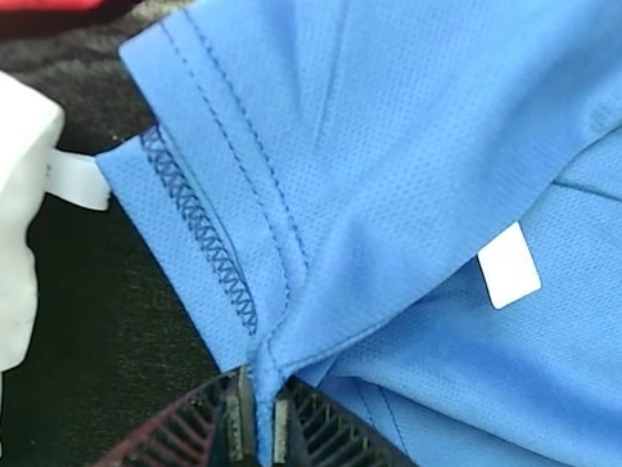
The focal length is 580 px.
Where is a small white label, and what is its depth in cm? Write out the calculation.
Position in the image: (508, 265)
Endpoints: (484, 274), (531, 257)
Size in pixels = √((531 - 484)² + (274 - 257)²) = 50 px
True size ≈ 1.3 cm
Depth = focal length · true size / size in pixels = 580 · 1.3 / 50 = 15.1 cm
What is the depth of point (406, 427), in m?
0.176
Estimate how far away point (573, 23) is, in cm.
13.0
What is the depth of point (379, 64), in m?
0.132
